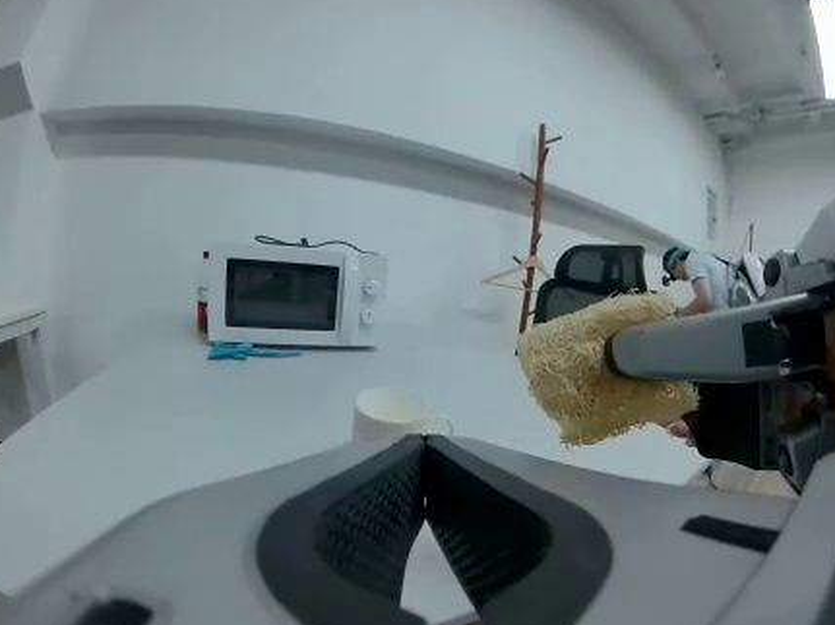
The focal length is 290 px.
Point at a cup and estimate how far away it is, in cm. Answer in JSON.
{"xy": [371, 428], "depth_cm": 27.1}
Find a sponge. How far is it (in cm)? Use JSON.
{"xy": [595, 405], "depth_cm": 12.7}
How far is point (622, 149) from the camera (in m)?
1.52
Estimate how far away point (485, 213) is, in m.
1.34
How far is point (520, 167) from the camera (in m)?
1.24
